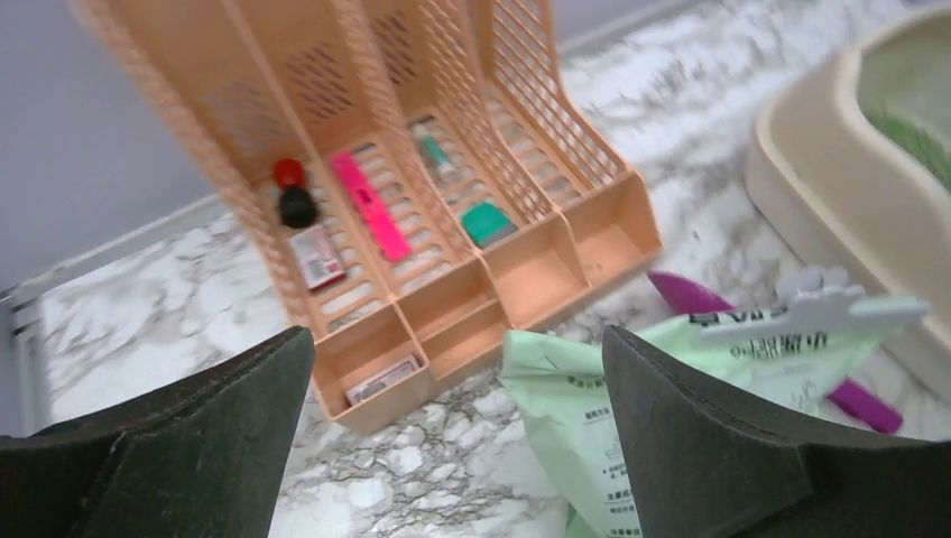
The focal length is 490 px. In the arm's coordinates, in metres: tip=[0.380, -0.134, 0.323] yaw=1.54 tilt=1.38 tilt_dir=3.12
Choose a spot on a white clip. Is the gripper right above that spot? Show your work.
White clip: pixel (830, 311)
Where the gripper would land: (488, 471)
Error right in the picture ≈ 0.223 m
Error up in the picture ≈ 0.071 m
Picture right, in the arm's axes = (cos(yaw), sin(yaw)) = (cos(1.54), sin(1.54)) = (0.031, 1.000)
Picture up, in the arm's axes = (-sin(yaw), cos(yaw)) = (-1.000, 0.031)
Move = error right · picture right + error up · picture up = 0.223 · (0.031, 1.000) + 0.071 · (-1.000, 0.031) = (-0.064, 0.225) m
Target = tip + move = (0.380, -0.134) + (-0.064, 0.225) = (0.316, 0.091) m
Length of the move = √((-0.064)² + 0.225²) = 0.234 m
Lined up (within 0.02 m)? 0.234 ≥ 0.02, so no
